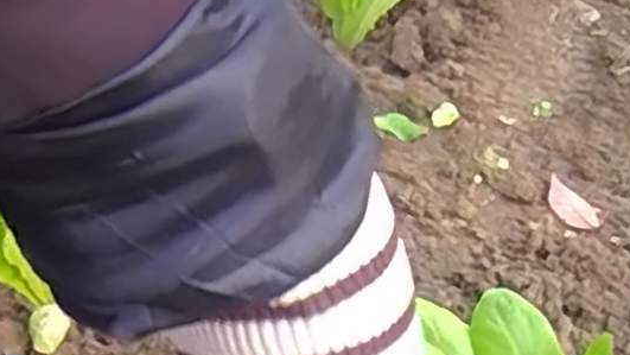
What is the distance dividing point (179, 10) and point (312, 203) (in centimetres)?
6.4

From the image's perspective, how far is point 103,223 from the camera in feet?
0.715

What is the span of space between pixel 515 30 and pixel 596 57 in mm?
85

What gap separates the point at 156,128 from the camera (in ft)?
0.661

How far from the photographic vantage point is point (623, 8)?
2.784 ft

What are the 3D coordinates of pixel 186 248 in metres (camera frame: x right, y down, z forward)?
(-0.032, 0.018, 0.220)

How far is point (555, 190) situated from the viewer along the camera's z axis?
656 millimetres

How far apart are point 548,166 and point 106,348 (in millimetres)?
357

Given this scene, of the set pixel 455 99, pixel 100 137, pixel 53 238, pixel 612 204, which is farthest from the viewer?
pixel 455 99

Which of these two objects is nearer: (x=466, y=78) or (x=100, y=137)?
(x=100, y=137)

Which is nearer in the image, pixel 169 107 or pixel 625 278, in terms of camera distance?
pixel 169 107

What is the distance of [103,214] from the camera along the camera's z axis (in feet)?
0.710

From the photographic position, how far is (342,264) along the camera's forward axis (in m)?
0.245

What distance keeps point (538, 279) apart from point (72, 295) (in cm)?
40.7

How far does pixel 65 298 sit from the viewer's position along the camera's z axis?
0.783 feet

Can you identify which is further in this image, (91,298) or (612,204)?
(612,204)

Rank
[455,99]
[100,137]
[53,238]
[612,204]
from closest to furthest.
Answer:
[100,137] → [53,238] → [612,204] → [455,99]

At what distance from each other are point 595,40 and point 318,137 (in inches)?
24.99

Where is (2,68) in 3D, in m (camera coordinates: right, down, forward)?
(-0.062, -0.021, 0.180)

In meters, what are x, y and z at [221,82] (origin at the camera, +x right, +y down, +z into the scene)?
(-0.022, -0.022, 0.206)

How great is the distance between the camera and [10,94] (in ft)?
0.617

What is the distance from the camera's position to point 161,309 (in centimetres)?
23.0

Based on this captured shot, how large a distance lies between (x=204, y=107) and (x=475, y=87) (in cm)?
58.5
